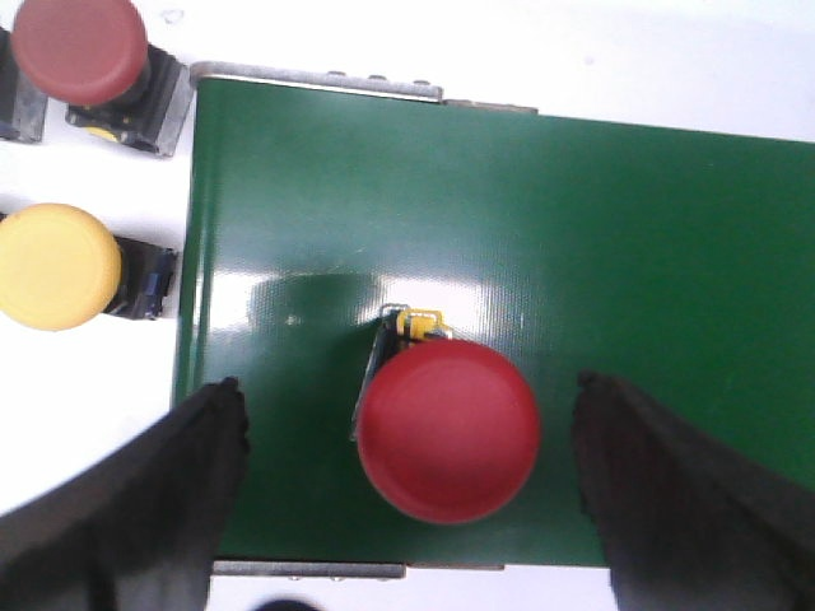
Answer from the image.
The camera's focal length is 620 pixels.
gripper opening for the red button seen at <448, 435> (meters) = 0.04
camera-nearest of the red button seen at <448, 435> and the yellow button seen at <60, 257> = red button
